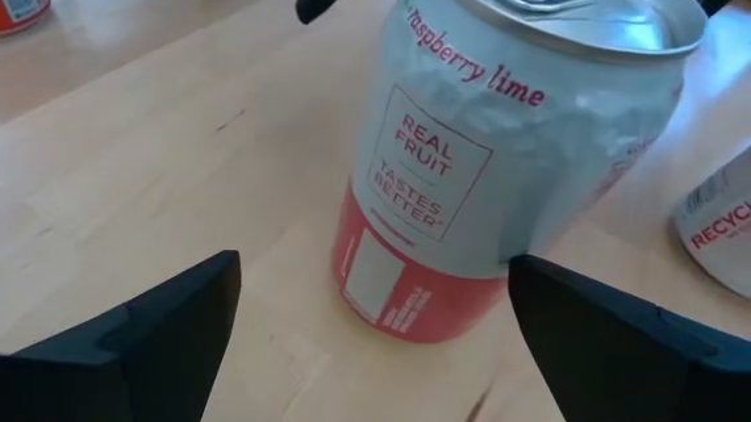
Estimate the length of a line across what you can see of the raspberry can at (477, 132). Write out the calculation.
Real size ≈ 5.3 cm
Edge pixels: (375, 94), (610, 183)
Size in pixels = √((610 − 375)² + (183 − 94)²) = 251 px
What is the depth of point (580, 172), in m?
0.083
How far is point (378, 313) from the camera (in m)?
0.141
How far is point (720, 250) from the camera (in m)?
0.184
